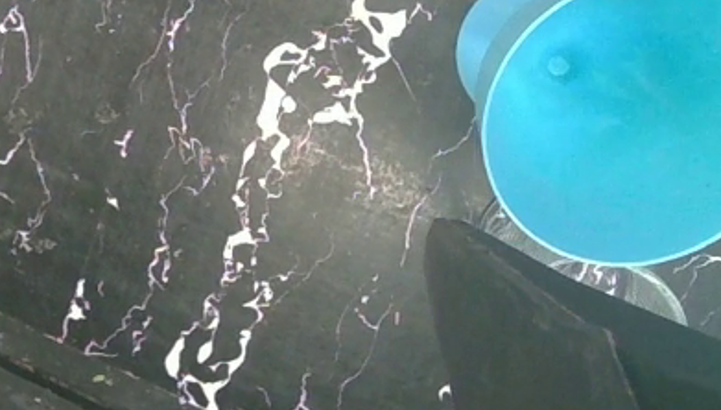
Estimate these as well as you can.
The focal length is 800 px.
From the viewpoint of this photo, the point at 589,157 is 0.296 m away.
The distance between the lens and the point at 716,229 is 0.248 m.
A straight line from the point at 428,348 to the point at 283,111 would be 0.148 m long.
In this image, the depth of the point at 659,111 is roughly 0.292 m.
Seen from the camera, the point at 673,167 lies at a depth of 0.272 m.
